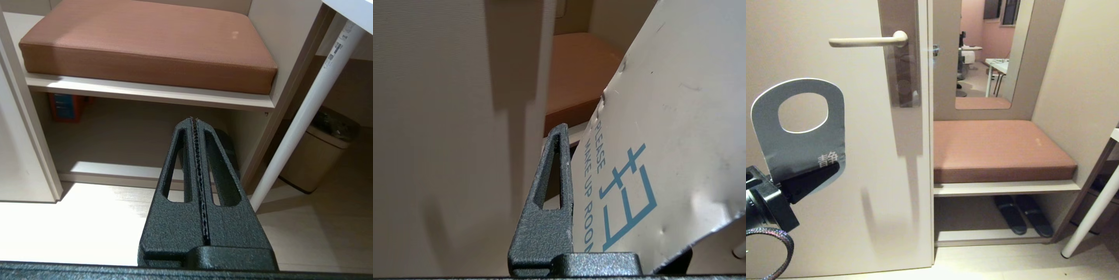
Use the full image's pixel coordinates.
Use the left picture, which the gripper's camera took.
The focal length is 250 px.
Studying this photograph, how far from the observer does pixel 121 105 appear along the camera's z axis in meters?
1.160

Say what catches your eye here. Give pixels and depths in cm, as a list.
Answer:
- floor [74,229]: 78.4 cm
- cushioned bench [148,43]: 66.8 cm

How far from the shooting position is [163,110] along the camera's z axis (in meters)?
1.176

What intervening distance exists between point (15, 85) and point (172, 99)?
0.371 m

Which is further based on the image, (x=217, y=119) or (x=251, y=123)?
(x=217, y=119)

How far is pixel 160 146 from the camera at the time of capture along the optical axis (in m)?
1.019

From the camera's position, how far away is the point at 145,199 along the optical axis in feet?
2.984

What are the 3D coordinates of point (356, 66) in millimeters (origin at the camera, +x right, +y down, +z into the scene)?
(734, -319, 1138)

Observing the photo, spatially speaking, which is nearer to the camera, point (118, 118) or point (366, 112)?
point (118, 118)

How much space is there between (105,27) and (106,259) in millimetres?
681

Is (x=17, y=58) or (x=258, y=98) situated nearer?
(x=17, y=58)

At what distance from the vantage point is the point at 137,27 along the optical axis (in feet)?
2.397

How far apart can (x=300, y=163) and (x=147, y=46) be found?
684mm

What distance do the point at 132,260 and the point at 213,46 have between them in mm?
663

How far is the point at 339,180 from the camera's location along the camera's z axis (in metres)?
1.078

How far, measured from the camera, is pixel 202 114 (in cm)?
118.2

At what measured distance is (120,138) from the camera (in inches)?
40.05

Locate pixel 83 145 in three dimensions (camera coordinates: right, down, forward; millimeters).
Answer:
(-407, 21, 971)
